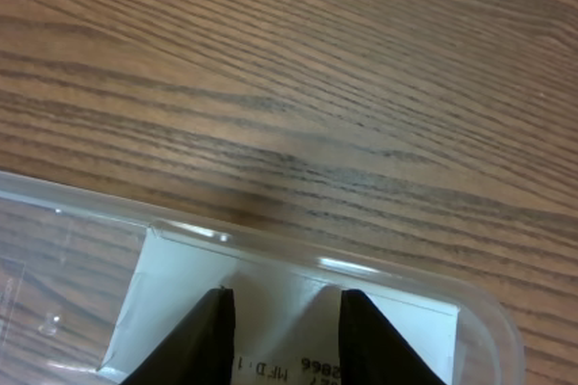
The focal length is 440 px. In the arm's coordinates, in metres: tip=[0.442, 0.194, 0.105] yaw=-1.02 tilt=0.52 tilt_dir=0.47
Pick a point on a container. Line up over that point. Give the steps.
Container: at (29, 278)
Going straight down, the gripper lands at: (269, 247)
Offset right in the image ≈ -0.114 m
Offset up in the image ≈ -0.016 m
Image right, in the arm's axes = (cos(yaw), sin(yaw)) = (cos(-1.02), sin(-1.02)) = (0.523, -0.852)
Image up, in the arm's axes = (-sin(yaw), cos(yaw)) = (0.852, 0.523)
Move = offset right × image right + offset up × image up = -0.114 × (0.523, -0.852) + (-0.016) × (0.852, 0.523) = (-0.073, 0.089) m
Target = tip + move = (0.442, 0.194) + (-0.073, 0.089) = (0.369, 0.283) m
Distance to move = √((-0.073)² + 0.089²) = 0.115 m
Lined up to begin with (within 0.02 m)? 0.115 ≥ 0.02, so no
